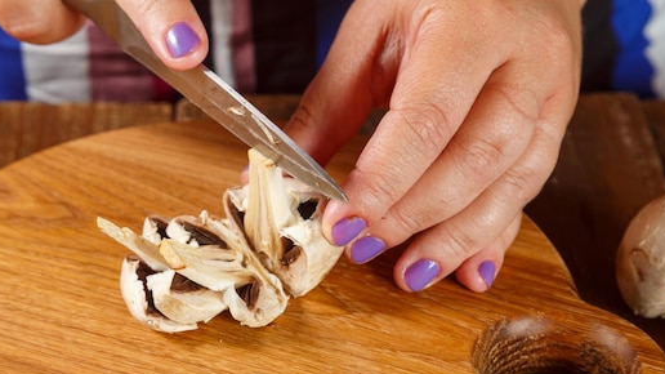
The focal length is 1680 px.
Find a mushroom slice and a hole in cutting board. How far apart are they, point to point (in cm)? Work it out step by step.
Mushroom slice: pixel (282, 225), depth ≈ 50.1 cm
Hole in cutting board: pixel (556, 365), depth ≈ 52.2 cm
Difference across the image ≈ 9.5 cm
Depth difference = 52.2 − 50.1 = 2.1 cm
Straight-line distance = √(difference across the image² + depth difference²) = √(9.5² + 2.1²) = 9.7 cm
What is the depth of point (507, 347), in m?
0.515
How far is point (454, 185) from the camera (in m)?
0.506
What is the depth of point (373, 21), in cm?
53.8
